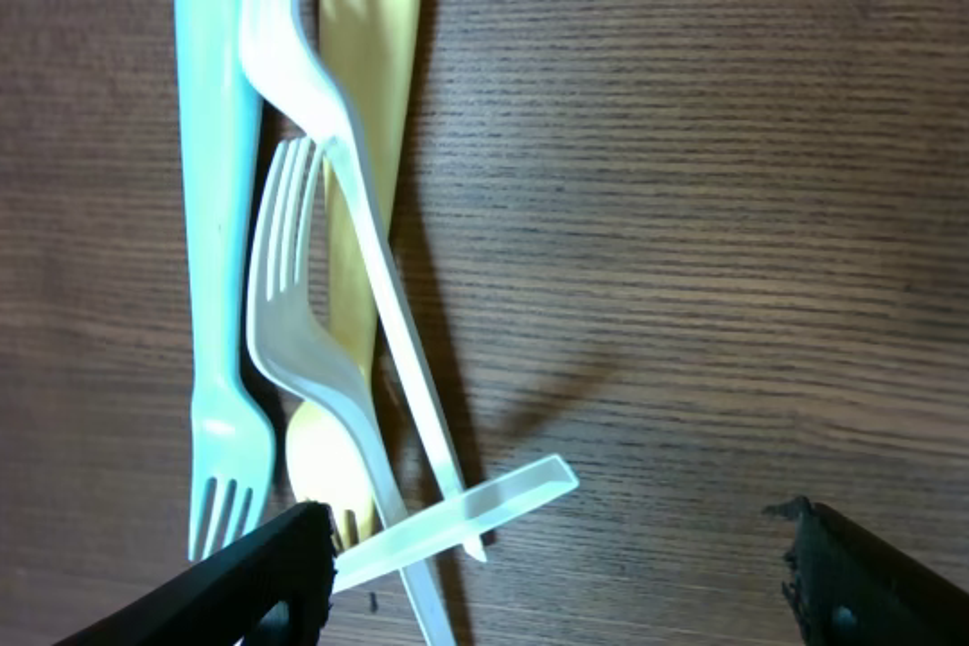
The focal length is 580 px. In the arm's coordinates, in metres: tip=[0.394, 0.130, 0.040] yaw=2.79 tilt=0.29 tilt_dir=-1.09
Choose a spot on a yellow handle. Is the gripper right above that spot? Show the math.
Yellow handle: pixel (368, 27)
Where the gripper would land: (606, 411)
Offset right in the picture ~ -0.052 m
Offset up in the picture ~ 0.085 m
Picture right, in the arm's axes = (cos(yaw), sin(yaw)) = (cos(2.79), sin(2.79)) = (-0.939, 0.344)
Picture up, in the arm's axes = (-sin(yaw), cos(yaw)) = (-0.344, -0.939)
Move = offset right * picture right + offset up * picture up = -0.052 * (-0.939, 0.344) + 0.085 * (-0.344, -0.939) = (0.020, -0.098) m
Goal = tip + move = (0.394, 0.130) + (0.020, -0.098) = (0.414, 0.032) m
Distance to move = sqrt(0.020**2 + (-0.098)**2) = 0.100 m
Lined up (within 0.02 m)? 0.100 >= 0.02, so no
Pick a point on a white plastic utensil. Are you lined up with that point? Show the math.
White plastic utensil: pixel (476, 512)
Where the gripper would land: (606, 411)
Offset right in the picture ~ -0.023 m
Offset up in the picture ~ -0.015 m
Picture right, in the arm's axes = (cos(yaw), sin(yaw)) = (cos(2.79), sin(2.79)) = (-0.939, 0.344)
Picture up, in the arm's axes = (-sin(yaw), cos(yaw)) = (-0.344, -0.939)
Move = offset right * picture right + offset up * picture up = -0.023 * (-0.939, 0.344) + (-0.015) * (-0.344, -0.939) = (0.027, 0.006) m
Goal = tip + move = (0.394, 0.130) + (0.027, 0.006) = (0.421, 0.136) m
Distance to move = sqrt(0.027**2 + 0.006**2) = 0.028 m
Lined up (within 0.02 m)? 0.028 >= 0.02, so no
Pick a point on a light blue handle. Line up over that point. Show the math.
Light blue handle: pixel (219, 104)
Where the gripper would land: (606, 411)
Offset right in the picture ~ -0.089 m
Offset up in the picture ~ 0.071 m
Picture right, in the arm's axes = (cos(yaw), sin(yaw)) = (cos(2.79), sin(2.79)) = (-0.939, 0.344)
Picture up, in the arm's axes = (-sin(yaw), cos(yaw)) = (-0.344, -0.939)
Move = offset right * picture right + offset up * picture up = -0.089 * (-0.939, 0.344) + 0.071 * (-0.344, -0.939) = (0.059, -0.097) m
Goal = tip + move = (0.394, 0.130) + (0.059, -0.097) = (0.453, 0.033) m
Distance to move = sqrt(0.059**2 + (-0.097)**2) = 0.114 m
Already lined up (within 0.02 m)? 0.114 >= 0.02, so no
